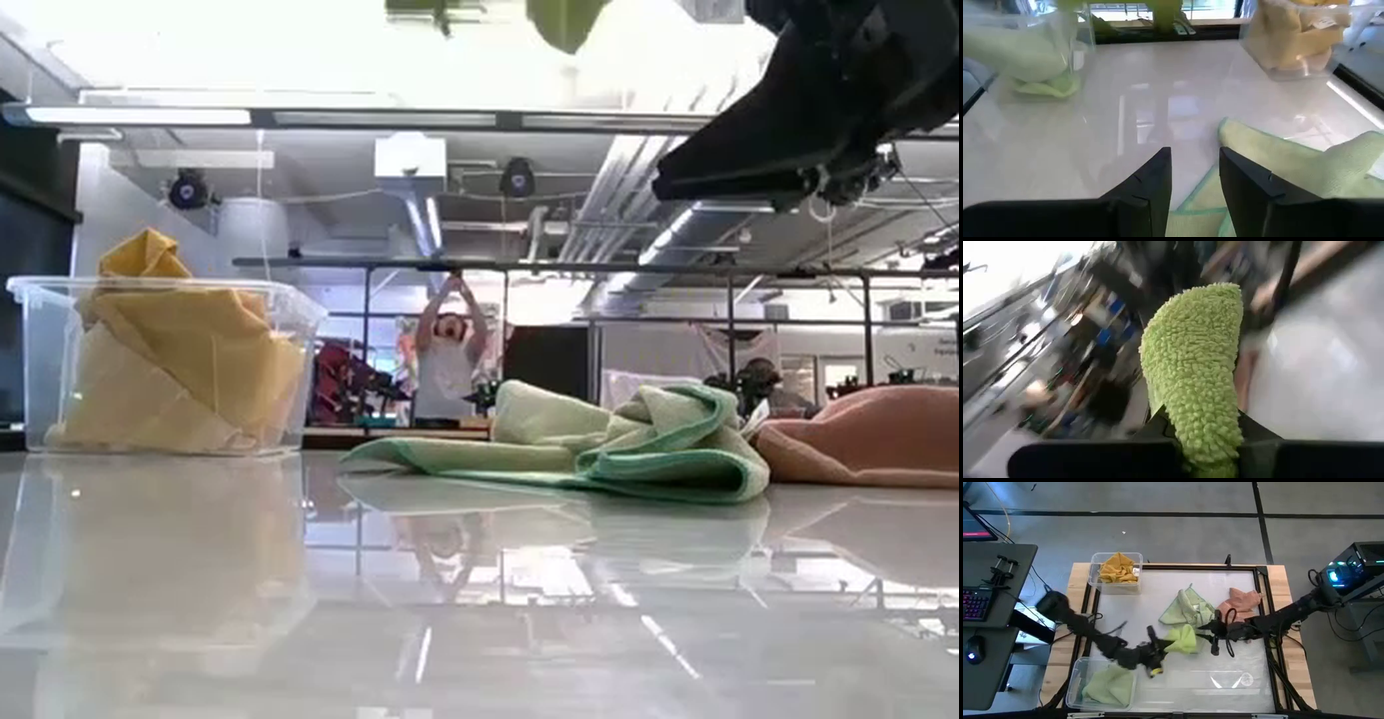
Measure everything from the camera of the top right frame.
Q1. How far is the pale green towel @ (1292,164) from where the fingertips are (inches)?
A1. 8.2

